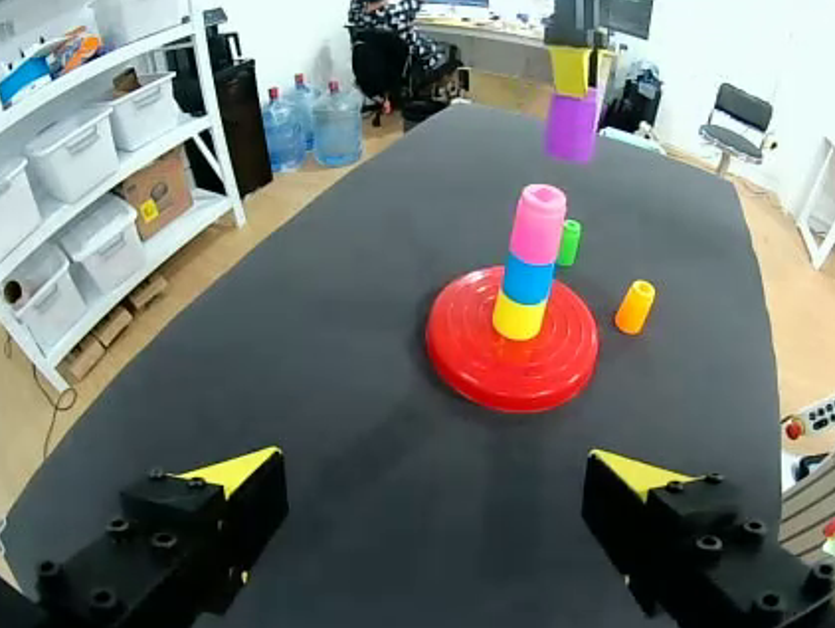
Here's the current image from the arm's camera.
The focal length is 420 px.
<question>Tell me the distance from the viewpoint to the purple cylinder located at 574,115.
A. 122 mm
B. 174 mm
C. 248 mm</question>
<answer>C</answer>
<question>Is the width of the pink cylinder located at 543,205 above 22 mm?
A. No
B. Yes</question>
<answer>B</answer>
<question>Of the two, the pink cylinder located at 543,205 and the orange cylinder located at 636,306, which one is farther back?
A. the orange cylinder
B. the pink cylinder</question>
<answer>A</answer>
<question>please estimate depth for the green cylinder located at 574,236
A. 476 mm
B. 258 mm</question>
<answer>A</answer>
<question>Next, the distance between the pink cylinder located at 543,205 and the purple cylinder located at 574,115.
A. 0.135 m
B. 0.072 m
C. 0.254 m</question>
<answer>B</answer>
